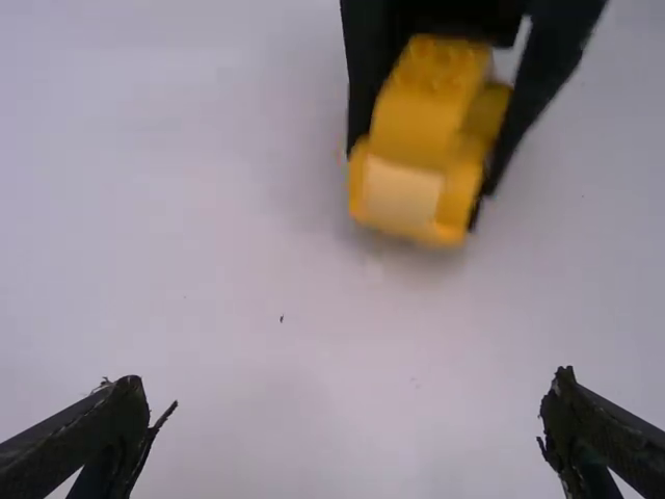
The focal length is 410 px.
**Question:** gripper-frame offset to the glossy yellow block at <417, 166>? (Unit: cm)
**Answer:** Right: 3 centimeters; up: 3 centimeters; forward: 9 centimeters

